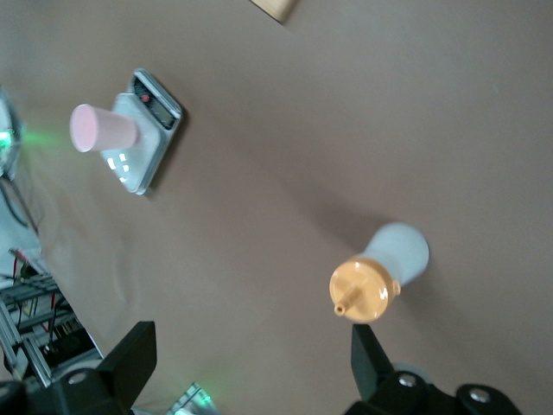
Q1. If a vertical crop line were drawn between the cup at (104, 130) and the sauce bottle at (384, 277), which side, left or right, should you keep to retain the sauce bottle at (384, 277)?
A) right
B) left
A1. A

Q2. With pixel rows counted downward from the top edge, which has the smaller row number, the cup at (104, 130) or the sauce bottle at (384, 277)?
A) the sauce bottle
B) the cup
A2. B

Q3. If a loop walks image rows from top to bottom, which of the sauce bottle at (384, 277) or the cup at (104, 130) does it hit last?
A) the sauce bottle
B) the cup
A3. A

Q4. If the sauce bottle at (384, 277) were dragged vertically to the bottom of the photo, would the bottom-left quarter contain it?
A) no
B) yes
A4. A

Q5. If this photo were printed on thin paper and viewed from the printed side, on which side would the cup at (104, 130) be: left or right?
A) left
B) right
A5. A

